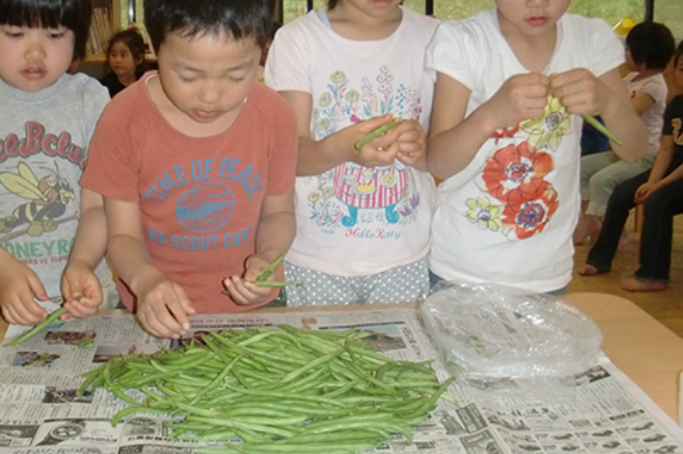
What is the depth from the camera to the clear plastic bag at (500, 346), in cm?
133.9
